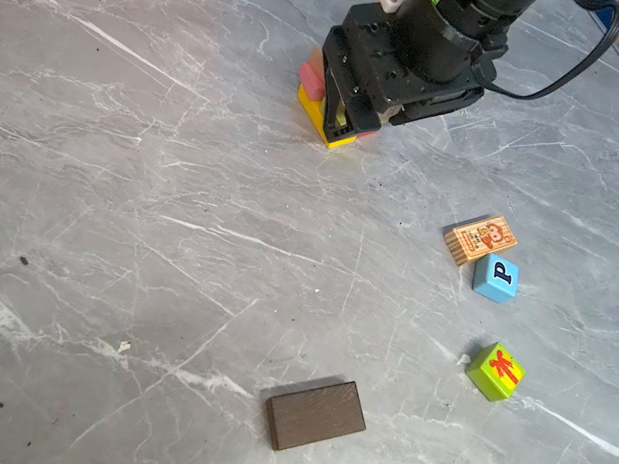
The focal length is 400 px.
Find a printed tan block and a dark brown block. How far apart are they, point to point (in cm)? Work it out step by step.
Printed tan block: pixel (480, 239), depth: about 34.7 cm
Dark brown block: pixel (315, 414), depth: about 25.2 cm
Gap across the image: about 18.4 cm
Depth gap = 34.7 - 25.2 = 9.5 cm
Total distance = sqrt(gap across the image^2 + depth gap^2) = sqrt(18.4^2 + 9.5^2) = 20.7 cm
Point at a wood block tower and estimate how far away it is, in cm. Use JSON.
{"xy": [314, 111], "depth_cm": 35.9}
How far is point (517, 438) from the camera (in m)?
0.299
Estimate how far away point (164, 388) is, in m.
0.248
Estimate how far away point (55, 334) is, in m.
0.243
